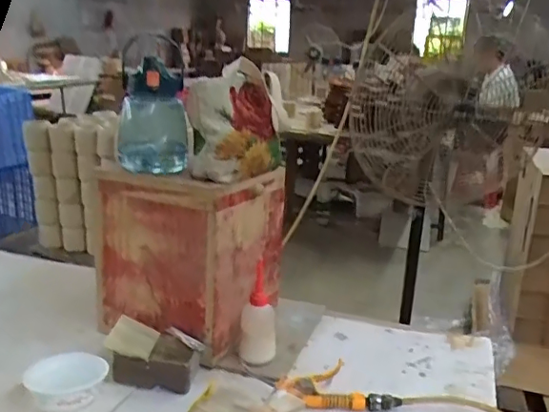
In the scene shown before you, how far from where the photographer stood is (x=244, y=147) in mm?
847

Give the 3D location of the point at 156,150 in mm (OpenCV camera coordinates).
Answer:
(-208, -98, 953)

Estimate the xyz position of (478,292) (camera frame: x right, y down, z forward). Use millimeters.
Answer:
(903, 381, 2385)

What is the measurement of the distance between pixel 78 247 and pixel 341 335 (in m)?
2.108

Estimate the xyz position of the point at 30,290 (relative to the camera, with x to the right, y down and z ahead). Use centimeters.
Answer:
(-52.8, 18.2, 116.7)

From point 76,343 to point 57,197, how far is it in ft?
6.445

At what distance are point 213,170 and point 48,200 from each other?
2.154 metres

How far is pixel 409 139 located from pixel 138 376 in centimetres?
97.5

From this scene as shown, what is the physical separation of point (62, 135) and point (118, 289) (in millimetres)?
1925

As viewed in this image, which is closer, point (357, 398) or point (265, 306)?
point (357, 398)

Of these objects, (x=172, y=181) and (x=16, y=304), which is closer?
(x=172, y=181)

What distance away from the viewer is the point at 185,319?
899 millimetres

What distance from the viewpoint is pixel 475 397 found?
853mm

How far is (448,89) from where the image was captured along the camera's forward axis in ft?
4.904

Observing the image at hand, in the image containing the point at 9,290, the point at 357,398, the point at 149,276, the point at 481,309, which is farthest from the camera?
the point at 481,309

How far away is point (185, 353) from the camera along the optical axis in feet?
2.892

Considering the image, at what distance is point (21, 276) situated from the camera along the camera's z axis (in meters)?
1.219

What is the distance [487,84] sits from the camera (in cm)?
129.2

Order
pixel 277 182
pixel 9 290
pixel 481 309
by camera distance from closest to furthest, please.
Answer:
1. pixel 277 182
2. pixel 9 290
3. pixel 481 309

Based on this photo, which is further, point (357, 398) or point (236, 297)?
point (236, 297)

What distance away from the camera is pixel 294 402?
26.50 inches

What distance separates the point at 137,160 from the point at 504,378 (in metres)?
1.448

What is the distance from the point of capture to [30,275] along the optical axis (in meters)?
1.230
